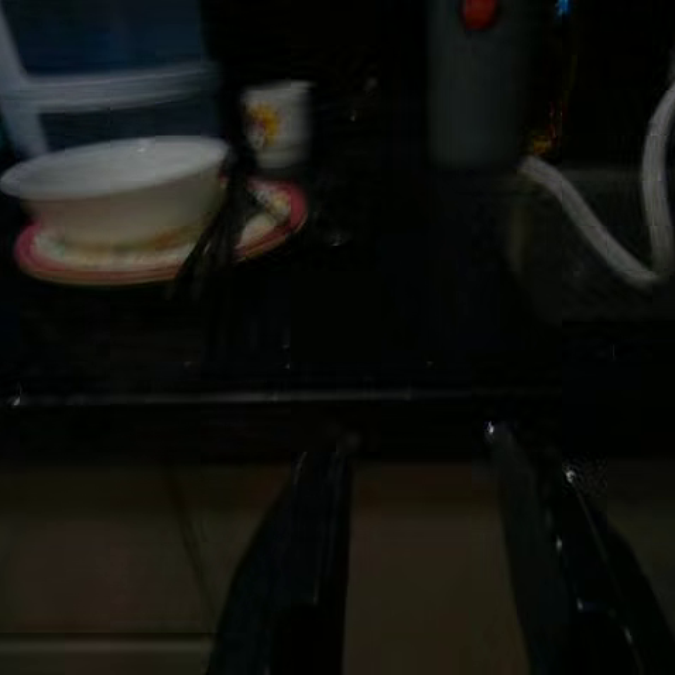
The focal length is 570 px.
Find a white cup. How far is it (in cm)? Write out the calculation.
Location: (276, 106)
Opposite edges: (247, 124), (309, 124)
Span in pixels = 309 − 247 = 62 px
Actual span ≈ 7.3 cm
Depth = focal length × actual span ÷ span in pixels = 570 × 7.3 ÷ 62 = 67.1 cm
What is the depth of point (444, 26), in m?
0.593
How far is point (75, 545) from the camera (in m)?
0.362
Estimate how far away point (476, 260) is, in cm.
41.9
